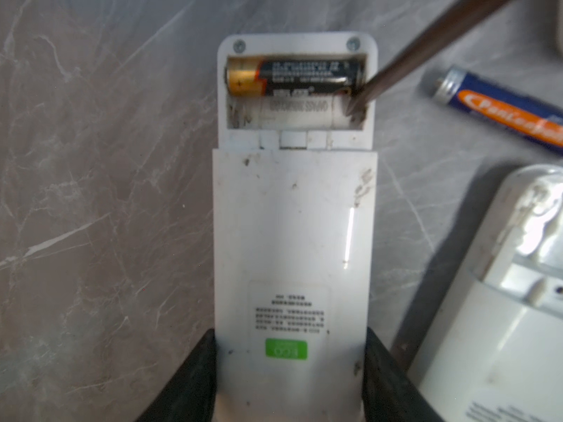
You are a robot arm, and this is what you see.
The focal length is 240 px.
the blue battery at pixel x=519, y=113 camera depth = 6.3 centimeters
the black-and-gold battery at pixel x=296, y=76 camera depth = 7.4 centimeters
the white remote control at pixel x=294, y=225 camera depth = 7.8 centimeters
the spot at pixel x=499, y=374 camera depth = 7.0 centimeters
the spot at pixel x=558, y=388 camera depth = 6.5 centimeters
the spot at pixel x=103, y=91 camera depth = 14.0 centimeters
